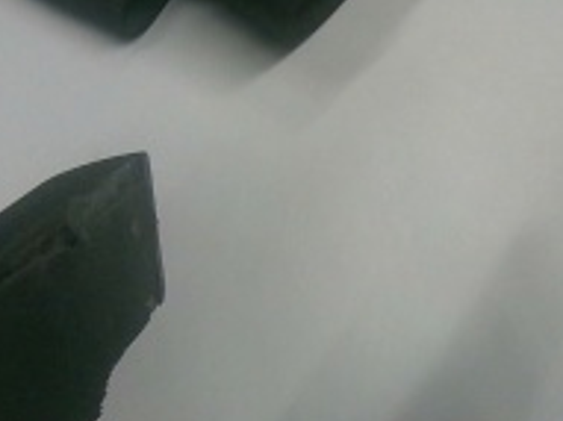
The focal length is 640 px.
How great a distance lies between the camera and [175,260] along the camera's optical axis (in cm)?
15.9

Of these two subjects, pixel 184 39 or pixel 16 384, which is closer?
pixel 16 384

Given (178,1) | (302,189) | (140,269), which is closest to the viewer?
(140,269)

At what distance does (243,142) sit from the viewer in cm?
17.5

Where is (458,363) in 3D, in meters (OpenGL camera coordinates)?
(0.041, -0.036, -0.148)

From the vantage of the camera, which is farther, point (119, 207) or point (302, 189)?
point (302, 189)

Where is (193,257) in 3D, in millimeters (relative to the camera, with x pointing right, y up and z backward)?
(-20, -11, -159)

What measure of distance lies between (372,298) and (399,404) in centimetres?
2.5

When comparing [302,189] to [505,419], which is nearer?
[505,419]

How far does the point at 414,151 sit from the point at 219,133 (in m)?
0.05

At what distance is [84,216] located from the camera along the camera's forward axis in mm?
78

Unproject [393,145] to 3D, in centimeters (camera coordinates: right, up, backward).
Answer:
(3.1, 1.8, -17.7)

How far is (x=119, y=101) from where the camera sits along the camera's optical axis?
0.18 m

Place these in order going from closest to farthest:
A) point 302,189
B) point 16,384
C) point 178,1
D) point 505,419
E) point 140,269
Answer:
point 16,384, point 140,269, point 505,419, point 302,189, point 178,1

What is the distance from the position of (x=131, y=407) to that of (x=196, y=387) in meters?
0.01

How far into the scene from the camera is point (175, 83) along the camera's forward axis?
18.3 cm

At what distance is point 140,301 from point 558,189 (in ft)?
0.42

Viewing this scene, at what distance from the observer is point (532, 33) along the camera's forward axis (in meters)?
0.20

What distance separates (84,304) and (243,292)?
79 millimetres

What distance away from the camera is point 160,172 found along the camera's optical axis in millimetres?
170

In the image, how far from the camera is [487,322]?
15.3 centimetres

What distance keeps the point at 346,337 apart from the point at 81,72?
10.1cm

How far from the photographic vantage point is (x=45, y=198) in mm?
82
